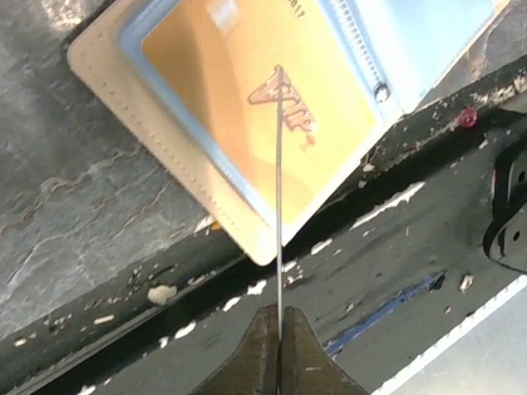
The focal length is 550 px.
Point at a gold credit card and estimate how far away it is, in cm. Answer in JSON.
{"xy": [245, 26], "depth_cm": 16.5}
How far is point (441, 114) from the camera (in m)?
0.256
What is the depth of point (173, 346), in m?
0.208
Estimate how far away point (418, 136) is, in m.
0.254
